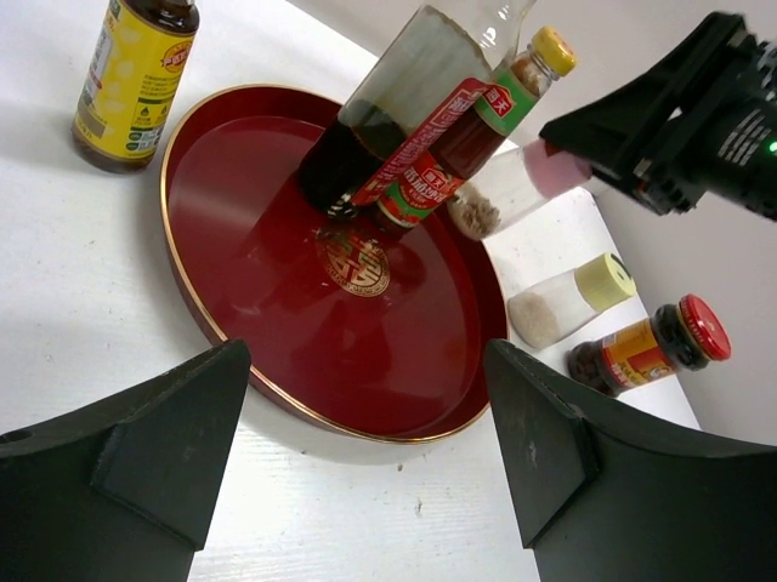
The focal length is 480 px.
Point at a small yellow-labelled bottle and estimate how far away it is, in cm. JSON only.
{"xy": [147, 35], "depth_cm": 21.7}
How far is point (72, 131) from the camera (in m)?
0.273
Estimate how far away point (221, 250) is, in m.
0.298
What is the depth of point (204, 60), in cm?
38.0
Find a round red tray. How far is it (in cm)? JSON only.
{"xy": [366, 327], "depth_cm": 34.5}
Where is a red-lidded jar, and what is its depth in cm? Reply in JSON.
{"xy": [684, 336], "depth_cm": 42.0}
